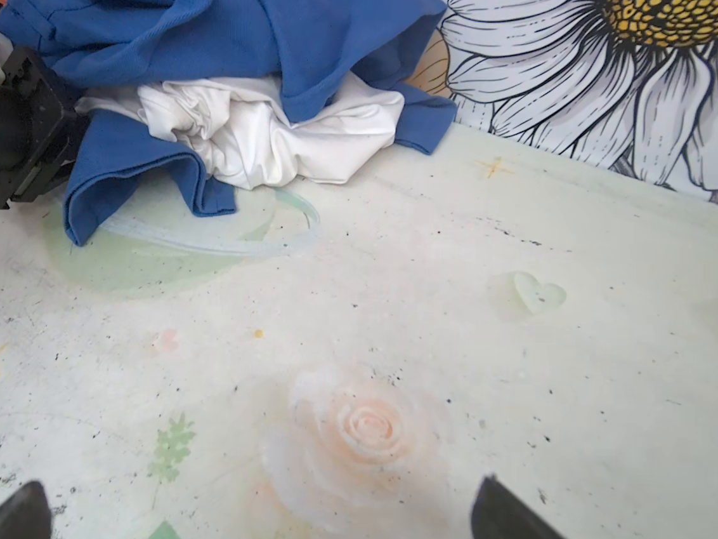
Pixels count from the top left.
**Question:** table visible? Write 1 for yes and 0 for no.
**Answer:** 1

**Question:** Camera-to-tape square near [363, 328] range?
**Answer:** There isn't a tape square in this view.

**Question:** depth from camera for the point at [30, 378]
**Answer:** The camera is 228mm from the point at [30, 378].

